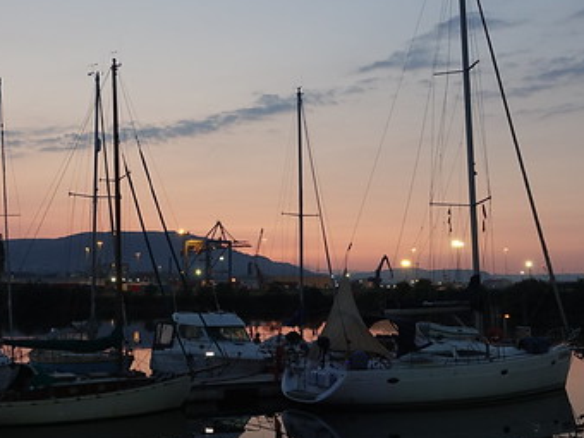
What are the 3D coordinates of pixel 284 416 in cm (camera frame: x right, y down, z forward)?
(-33, 730, 3271)

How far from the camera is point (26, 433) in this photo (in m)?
27.6

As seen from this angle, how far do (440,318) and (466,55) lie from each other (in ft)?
120

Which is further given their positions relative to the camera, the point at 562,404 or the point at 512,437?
the point at 562,404

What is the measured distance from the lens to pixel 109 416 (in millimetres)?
29357

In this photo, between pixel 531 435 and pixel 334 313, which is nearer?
pixel 531 435

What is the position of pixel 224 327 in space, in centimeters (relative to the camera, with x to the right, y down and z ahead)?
(-326, 515, 4154)

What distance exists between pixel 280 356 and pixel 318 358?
13.1ft

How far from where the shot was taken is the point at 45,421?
28.2 meters

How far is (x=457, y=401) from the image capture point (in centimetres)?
3268

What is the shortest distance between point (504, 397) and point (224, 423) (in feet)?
35.2

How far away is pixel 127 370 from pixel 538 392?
16.4 meters

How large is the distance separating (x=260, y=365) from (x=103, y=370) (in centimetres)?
689

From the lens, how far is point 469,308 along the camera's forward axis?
36.6m

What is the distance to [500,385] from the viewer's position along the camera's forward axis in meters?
33.6

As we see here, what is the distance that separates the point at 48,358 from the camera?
38.2 meters

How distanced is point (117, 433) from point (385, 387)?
9552 mm

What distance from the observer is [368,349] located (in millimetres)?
34334

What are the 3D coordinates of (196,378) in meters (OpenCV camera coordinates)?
(-4.09, 6.80, 37.18)

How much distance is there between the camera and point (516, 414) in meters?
32.6
